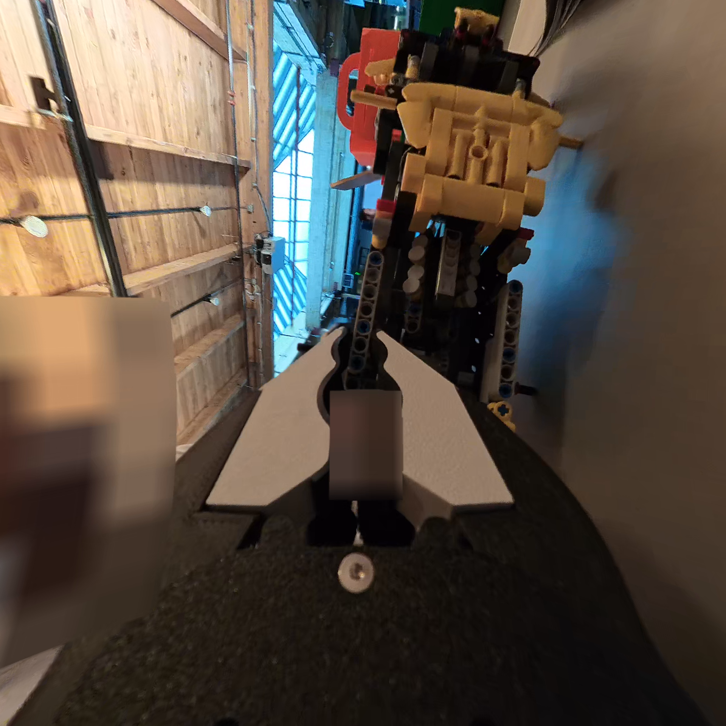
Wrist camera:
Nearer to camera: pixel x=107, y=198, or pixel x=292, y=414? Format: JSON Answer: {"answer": "pixel x=292, y=414"}
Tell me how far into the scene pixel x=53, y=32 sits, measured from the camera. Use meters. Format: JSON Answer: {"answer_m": 1.86}
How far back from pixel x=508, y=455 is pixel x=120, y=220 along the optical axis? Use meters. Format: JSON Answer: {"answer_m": 2.98}
